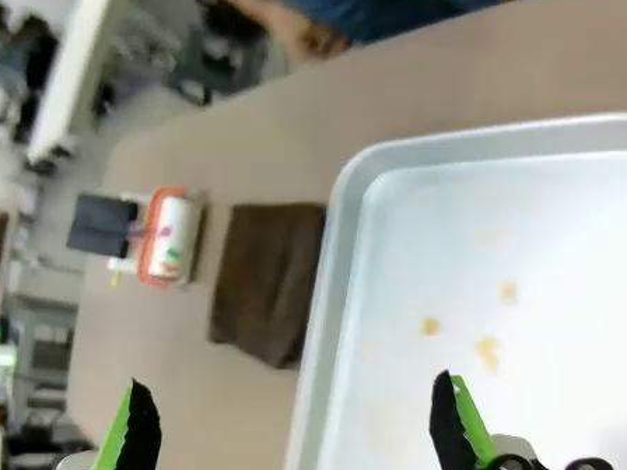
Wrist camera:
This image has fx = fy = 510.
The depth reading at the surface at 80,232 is 0.656 meters.
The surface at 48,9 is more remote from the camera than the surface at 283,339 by 2.120 meters.
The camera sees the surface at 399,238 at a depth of 0.420 meters.
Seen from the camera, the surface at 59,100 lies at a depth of 1.776 meters.
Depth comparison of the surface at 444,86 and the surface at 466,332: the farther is the surface at 444,86.
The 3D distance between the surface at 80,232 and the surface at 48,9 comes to 2.705 meters.
